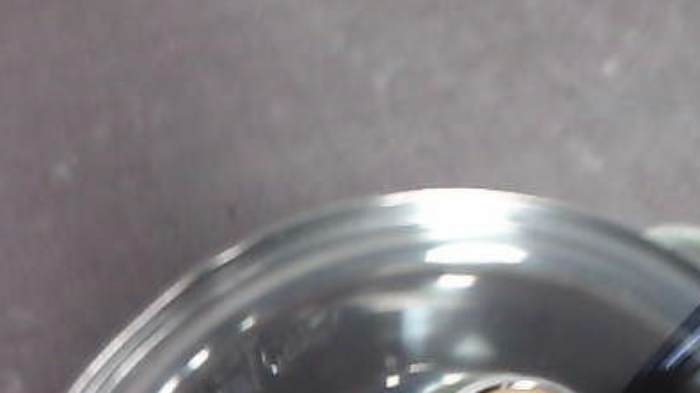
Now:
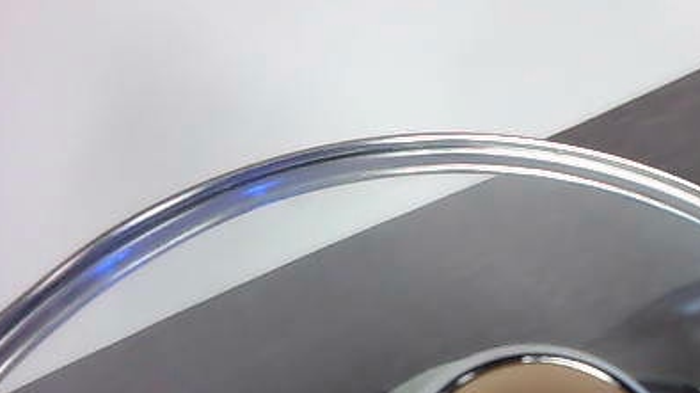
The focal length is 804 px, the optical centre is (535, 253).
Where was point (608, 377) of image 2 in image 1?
moved
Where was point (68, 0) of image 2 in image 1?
out of view
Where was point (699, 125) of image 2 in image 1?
out of view
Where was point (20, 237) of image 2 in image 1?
out of view
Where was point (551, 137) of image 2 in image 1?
out of view
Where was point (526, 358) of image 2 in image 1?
moved
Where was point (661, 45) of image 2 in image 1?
out of view
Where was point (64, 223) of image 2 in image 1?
out of view
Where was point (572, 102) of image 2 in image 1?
out of view
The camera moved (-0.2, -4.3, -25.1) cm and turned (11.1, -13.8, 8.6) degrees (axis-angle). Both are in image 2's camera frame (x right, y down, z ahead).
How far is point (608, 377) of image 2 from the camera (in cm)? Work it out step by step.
Same point in image 1: it moved, so can't triangulate
Depth by eye: about 10.5 cm
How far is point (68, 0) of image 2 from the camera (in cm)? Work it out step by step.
Same point in image 1: out of view, so can't triangulate
Depth by eye: about 63.0 cm
